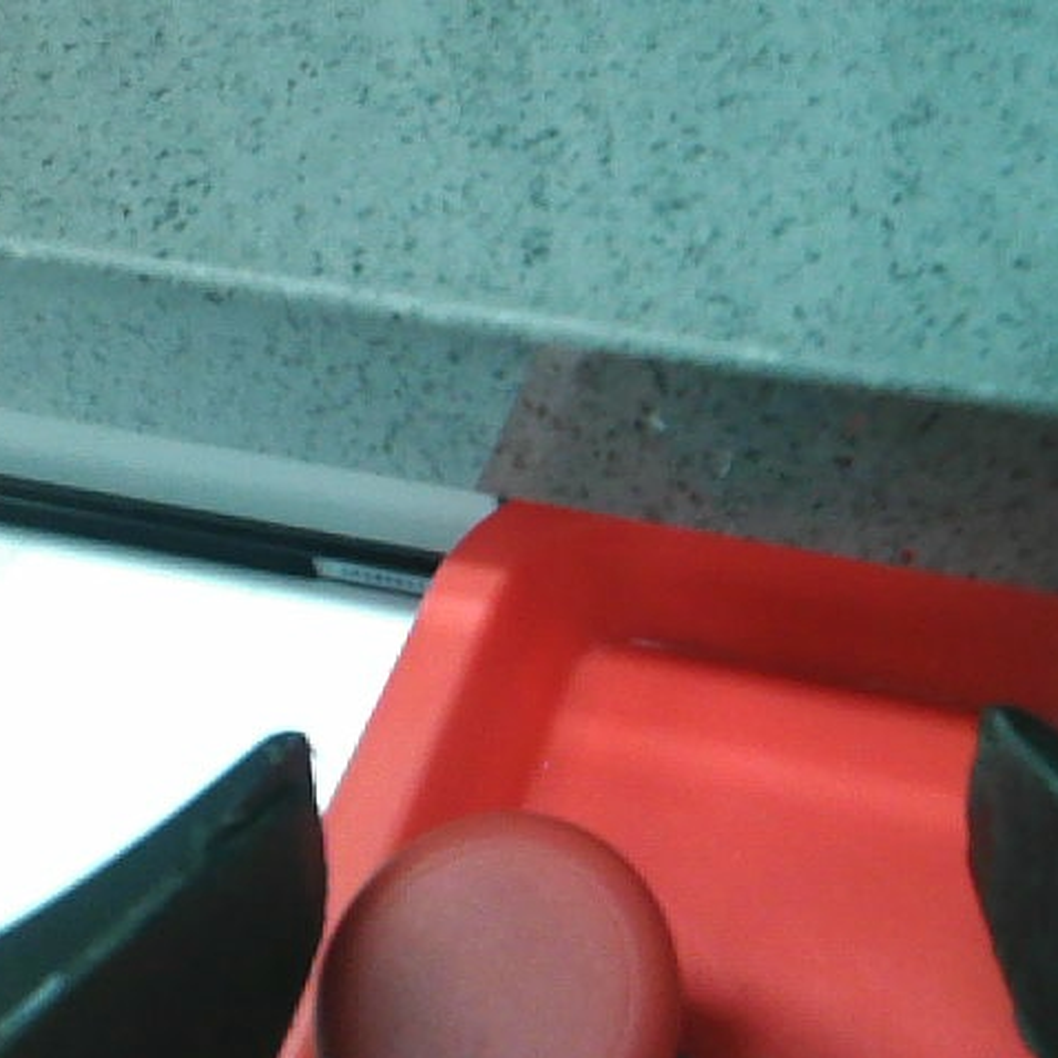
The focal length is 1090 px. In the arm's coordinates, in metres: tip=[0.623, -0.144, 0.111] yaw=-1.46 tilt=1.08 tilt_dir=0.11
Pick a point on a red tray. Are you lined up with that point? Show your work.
Red tray: at (747, 709)
Spot straight below the gripper: (674, 1037)
Gap right in the picture ≈ 0.017 m
Gap up in the picture ≈ 0.059 m
Picture right, in the arm's axes = (cos(yaw), sin(yaw)) = (cos(-1.46), sin(-1.46)) = (0.111, -0.994)
Picture up, in the arm's axes = (-sin(yaw), cos(yaw)) = (0.994, 0.111)
Move = gap right · picture right + gap up · picture up = 0.017 · (0.111, -0.994) + 0.059 · (0.994, 0.111) = (0.061, -0.010) m
New position = tip + move = (0.623, -0.144) + (0.061, -0.010) = (0.684, -0.154) m
Distance to move = √(0.061² + (-0.010)²) = 0.062 m
Lined up (within 0.02 m)? 0.062 ≥ 0.02, so no
